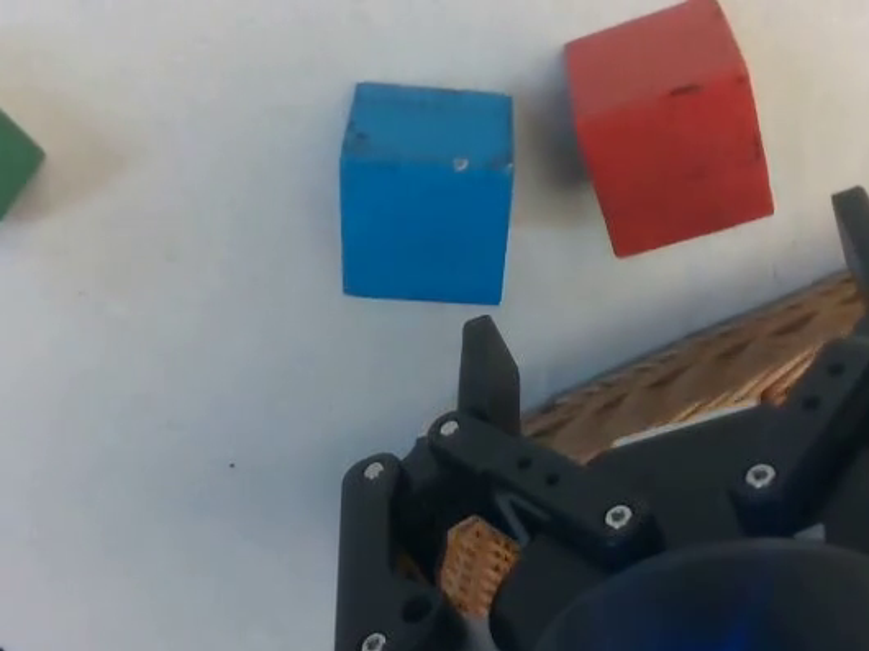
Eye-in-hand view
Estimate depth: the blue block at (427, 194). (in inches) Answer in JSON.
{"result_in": 11.3}

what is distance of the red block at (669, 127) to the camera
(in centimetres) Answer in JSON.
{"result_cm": 27.4}

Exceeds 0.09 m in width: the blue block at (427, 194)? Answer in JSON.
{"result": false}

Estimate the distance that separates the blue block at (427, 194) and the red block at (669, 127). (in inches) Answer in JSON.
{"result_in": 2.8}

